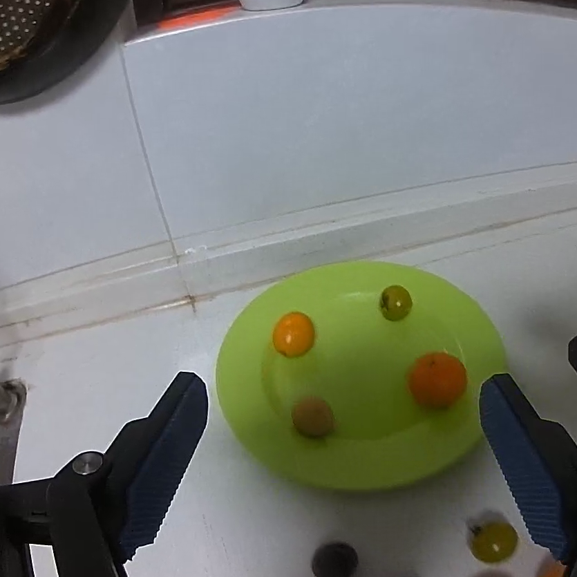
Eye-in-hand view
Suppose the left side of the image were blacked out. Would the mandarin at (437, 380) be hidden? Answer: no
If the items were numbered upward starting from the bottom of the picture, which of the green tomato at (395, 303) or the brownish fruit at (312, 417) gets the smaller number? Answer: the brownish fruit
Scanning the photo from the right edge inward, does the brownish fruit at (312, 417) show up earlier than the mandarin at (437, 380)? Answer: no
